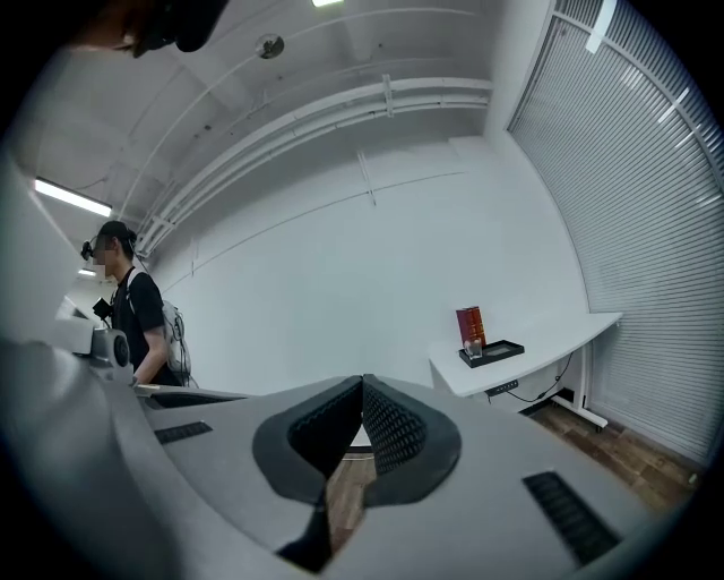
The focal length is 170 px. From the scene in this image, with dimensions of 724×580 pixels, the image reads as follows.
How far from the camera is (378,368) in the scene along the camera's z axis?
1159mm

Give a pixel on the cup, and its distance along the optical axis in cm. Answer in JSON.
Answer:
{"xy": [473, 350], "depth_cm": 76.3}

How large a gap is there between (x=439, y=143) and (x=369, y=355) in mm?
2012

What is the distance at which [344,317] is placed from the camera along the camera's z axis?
1.250 meters

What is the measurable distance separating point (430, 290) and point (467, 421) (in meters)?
1.184

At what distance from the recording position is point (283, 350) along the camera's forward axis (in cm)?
131.8

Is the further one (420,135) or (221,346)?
(221,346)

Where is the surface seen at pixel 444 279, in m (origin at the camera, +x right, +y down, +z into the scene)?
(0.579, -0.073, 1.144)

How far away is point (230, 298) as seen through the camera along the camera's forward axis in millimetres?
1503

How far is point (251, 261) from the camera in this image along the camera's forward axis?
1.490m

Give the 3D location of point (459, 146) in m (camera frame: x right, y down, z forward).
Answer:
(0.936, -1.374, 1.225)

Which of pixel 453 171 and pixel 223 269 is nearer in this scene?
pixel 453 171

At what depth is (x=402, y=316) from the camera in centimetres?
117.1

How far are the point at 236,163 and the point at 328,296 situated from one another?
1557 mm

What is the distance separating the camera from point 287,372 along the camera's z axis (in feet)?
4.232

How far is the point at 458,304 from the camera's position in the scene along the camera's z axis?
110.4cm

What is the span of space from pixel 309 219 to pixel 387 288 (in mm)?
914

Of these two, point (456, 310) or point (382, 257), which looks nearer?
point (456, 310)
